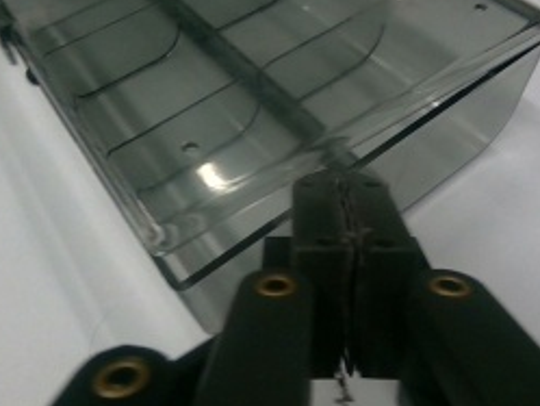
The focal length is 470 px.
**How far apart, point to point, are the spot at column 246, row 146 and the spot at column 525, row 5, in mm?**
98 mm

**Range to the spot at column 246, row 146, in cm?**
17.0 cm

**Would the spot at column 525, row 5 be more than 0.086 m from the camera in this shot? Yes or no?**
Yes

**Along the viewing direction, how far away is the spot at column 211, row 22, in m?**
0.206 m

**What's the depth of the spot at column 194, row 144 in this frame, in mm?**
174 mm

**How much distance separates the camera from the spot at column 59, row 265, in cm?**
15.3 cm

